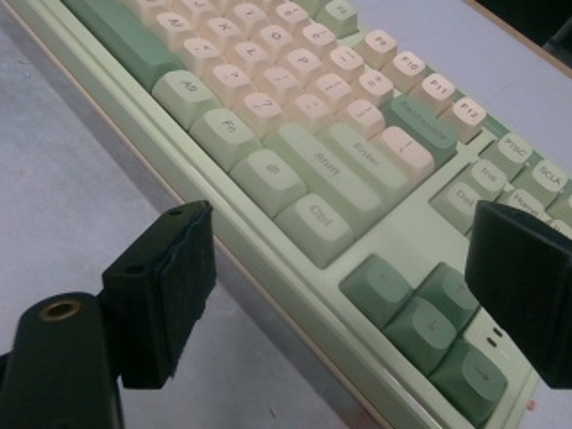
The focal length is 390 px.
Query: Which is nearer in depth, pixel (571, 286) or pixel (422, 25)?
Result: pixel (571, 286)
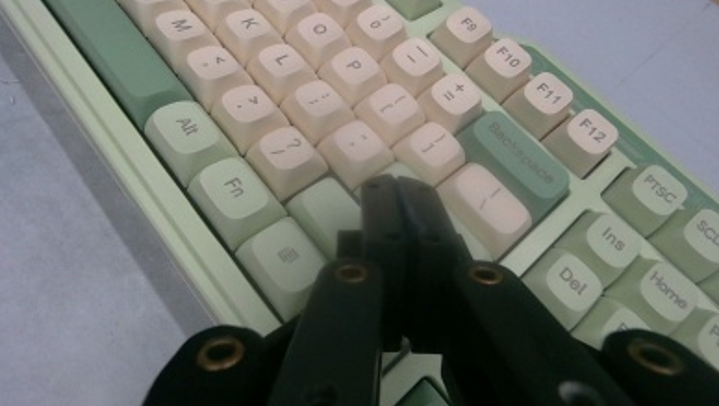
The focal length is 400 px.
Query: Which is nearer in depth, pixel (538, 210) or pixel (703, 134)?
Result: pixel (538, 210)
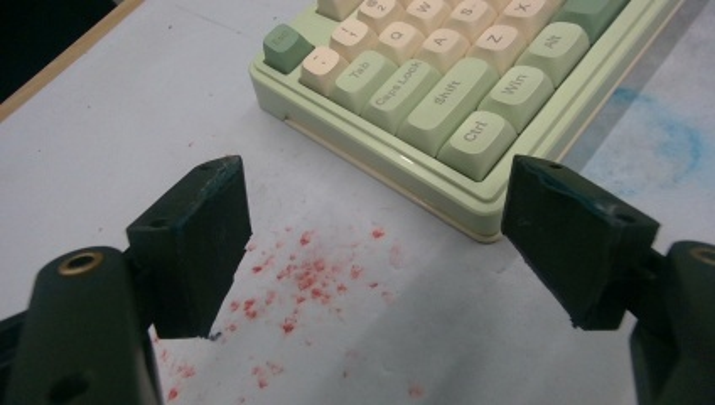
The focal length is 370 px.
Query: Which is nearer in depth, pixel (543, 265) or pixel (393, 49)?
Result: pixel (543, 265)
